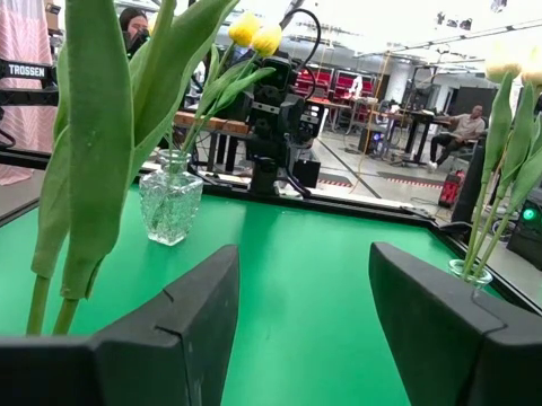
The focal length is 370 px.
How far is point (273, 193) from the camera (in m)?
0.819
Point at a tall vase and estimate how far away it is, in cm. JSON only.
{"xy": [171, 187], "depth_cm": 50.6}
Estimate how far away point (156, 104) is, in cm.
11.1
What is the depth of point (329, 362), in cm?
35.8
